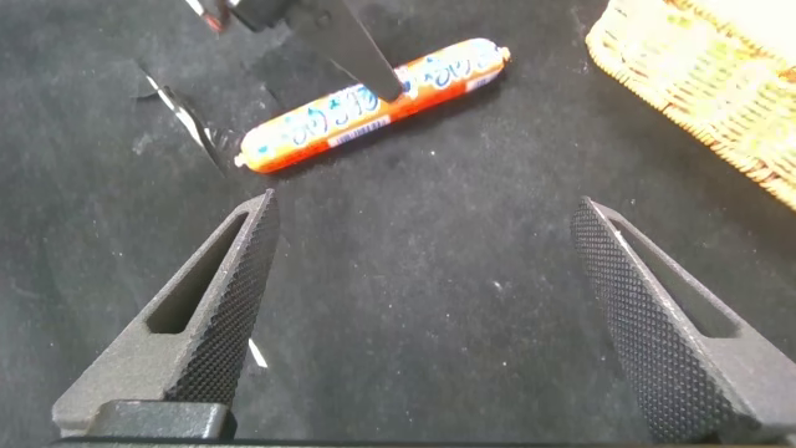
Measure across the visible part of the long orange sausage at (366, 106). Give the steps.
Physical size ≈ 19.0 cm
Opposite edges: (235, 160), (507, 49)
Apparent size = √((507 − 235)² + (160 − 49)²) = 294 px
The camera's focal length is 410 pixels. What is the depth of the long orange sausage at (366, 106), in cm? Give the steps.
Depth = focal length × physical size / apparent size = 410 × 19.0 / 294 = 26.5 cm
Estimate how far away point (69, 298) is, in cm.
24.5
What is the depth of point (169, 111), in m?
0.281
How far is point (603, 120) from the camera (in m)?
0.241
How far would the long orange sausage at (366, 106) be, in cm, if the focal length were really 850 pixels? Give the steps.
Depth = focal length × physical size / apparent size = 850 × 19.0 / 294 = 54.9 cm
